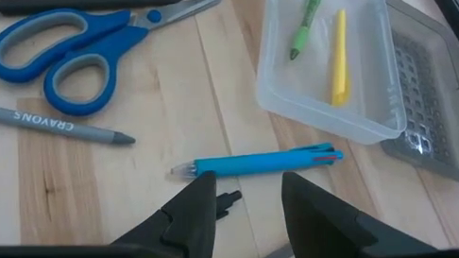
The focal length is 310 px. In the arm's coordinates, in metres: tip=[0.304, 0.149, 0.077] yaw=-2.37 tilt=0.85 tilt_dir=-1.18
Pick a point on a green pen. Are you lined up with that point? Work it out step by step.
Green pen: at (300, 38)
Spot straight below the gripper: (176, 217)
Offset right in the picture ≈ 0.109 m
Offset up in the picture ≈ 0.171 m
Picture right, in the arm's axes = (cos(yaw), sin(yaw)) = (cos(-2.37), sin(-2.37)) = (-0.717, -0.697)
Picture up, in the arm's axes = (-sin(yaw), cos(yaw)) = (0.697, -0.717)
Move = offset right × picture right + offset up × picture up = 0.109 × (-0.717, -0.697) + 0.171 × (0.697, -0.717) = (0.041, -0.199) m
Goal = tip + move = (0.304, 0.149) + (0.041, -0.199) = (0.345, -0.050) m
Length of the move = √(0.041² + (-0.199)²) = 0.203 m
Lined up (within 0.02 m)? 0.203 ≥ 0.02, so no
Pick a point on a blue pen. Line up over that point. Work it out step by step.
Blue pen: at (305, 157)
Spot straight below the gripper: (176, 217)
Offset right in the picture ≈ 0.098 m
Offset up in the picture ≈ 0.050 m
Picture right, in the arm's axes = (cos(yaw), sin(yaw)) = (cos(-2.37), sin(-2.37)) = (-0.717, -0.697)
Picture up, in the arm's axes = (-sin(yaw), cos(yaw)) = (0.697, -0.717)
Move = offset right × picture right + offset up × picture up = 0.098 × (-0.717, -0.697) + 0.050 × (0.697, -0.717) = (-0.035, -0.104) m
Goal = tip + move = (0.304, 0.149) + (-0.035, -0.104) = (0.269, 0.045) m
Length of the move = √((-0.035)² + (-0.104)²) = 0.110 m
Lined up before moving (within 0.02 m)? 0.110 ≥ 0.02, so no
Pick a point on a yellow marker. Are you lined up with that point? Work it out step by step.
Yellow marker: at (340, 90)
Spot straight below the gripper: (176, 217)
Offset right in the picture ≈ 0.146 m
Offset up in the picture ≈ 0.122 m
Picture right, in the arm's axes = (cos(yaw), sin(yaw)) = (cos(-2.37), sin(-2.37)) = (-0.717, -0.697)
Picture up, in the arm's axes = (-sin(yaw), cos(yaw)) = (0.697, -0.717)
Move = offset right × picture right + offset up × picture up = 0.146 × (-0.717, -0.697) + 0.122 × (0.697, -0.717) = (-0.020, -0.189) m
Goal = tip + move = (0.304, 0.149) + (-0.020, -0.189) = (0.284, -0.040) m
Length of the move = √((-0.020)² + (-0.189)²) = 0.190 m
Lined up (within 0.02 m)? 0.190 ≥ 0.02, so no
